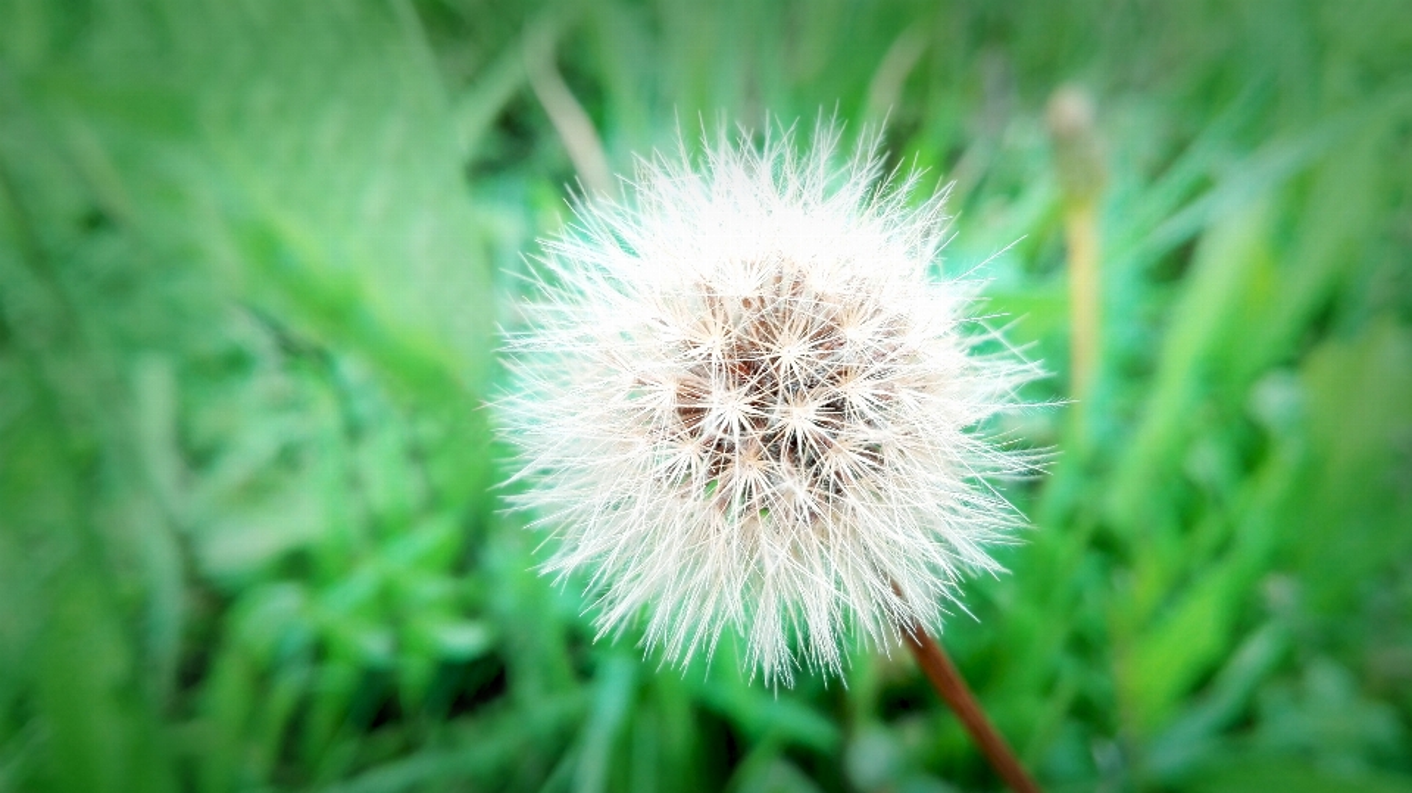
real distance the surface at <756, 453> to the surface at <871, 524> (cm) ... 1
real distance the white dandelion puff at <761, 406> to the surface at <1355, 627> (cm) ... 8
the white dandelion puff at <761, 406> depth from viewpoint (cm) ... 8
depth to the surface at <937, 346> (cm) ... 8
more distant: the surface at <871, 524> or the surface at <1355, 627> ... surface at <1355, 627>
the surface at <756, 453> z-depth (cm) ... 8
